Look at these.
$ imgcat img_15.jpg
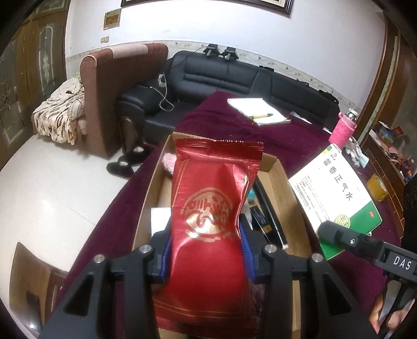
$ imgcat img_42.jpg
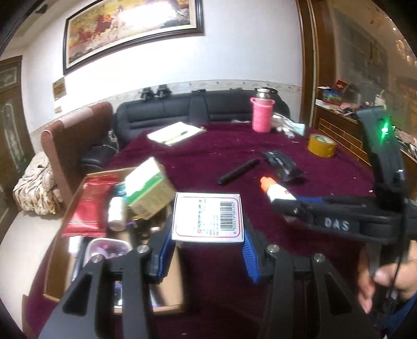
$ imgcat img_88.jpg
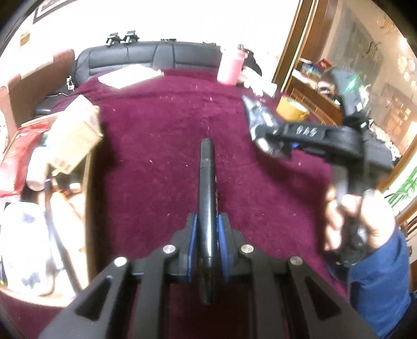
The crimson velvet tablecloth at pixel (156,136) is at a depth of 25.3 centimetres.
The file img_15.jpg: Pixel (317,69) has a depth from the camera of 109.8 centimetres.
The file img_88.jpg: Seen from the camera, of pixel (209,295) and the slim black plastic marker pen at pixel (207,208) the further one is the slim black plastic marker pen at pixel (207,208).
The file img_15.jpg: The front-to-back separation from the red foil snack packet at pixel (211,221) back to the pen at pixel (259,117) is 39.3 centimetres.
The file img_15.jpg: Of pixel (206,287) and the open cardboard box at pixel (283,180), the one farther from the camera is the open cardboard box at pixel (283,180).
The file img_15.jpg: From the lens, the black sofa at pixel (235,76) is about 120.0 centimetres away.
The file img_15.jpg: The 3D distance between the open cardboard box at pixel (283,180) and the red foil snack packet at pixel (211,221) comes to 20.9 centimetres.
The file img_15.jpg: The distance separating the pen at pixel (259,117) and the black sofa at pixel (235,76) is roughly 98.9 centimetres.
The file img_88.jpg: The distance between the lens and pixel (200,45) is 110.9 centimetres.
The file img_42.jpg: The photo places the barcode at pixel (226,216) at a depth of 10.0 centimetres.
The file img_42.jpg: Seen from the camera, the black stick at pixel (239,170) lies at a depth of 37.7 centimetres.
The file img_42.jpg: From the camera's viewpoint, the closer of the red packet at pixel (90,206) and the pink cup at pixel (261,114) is the red packet.
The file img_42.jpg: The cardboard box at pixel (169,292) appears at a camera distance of 15.6 centimetres.
